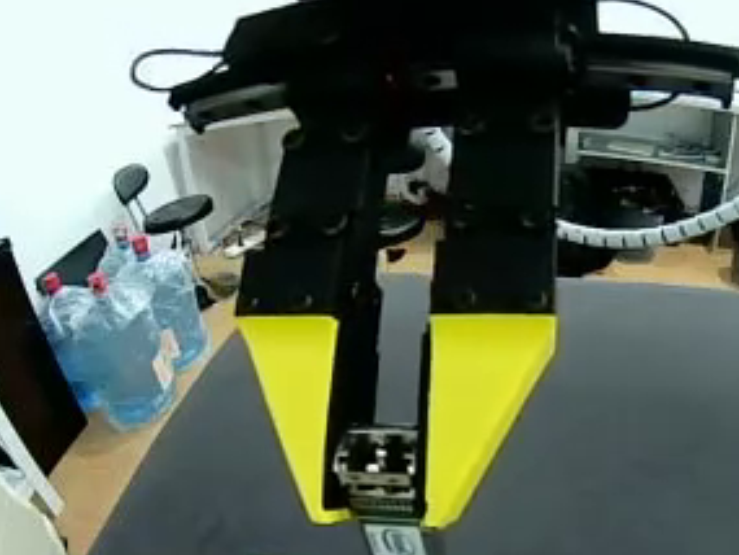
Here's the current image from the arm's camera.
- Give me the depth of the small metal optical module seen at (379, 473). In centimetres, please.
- 8.8cm.
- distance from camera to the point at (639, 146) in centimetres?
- 227.4cm.
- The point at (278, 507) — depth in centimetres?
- 33.2cm.
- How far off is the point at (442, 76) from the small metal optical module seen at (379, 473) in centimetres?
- 8.5cm.
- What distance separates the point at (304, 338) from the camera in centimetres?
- 10.0cm.
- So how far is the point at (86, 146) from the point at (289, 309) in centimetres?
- 247.2cm.
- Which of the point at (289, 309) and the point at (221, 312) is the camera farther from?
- The point at (221, 312).
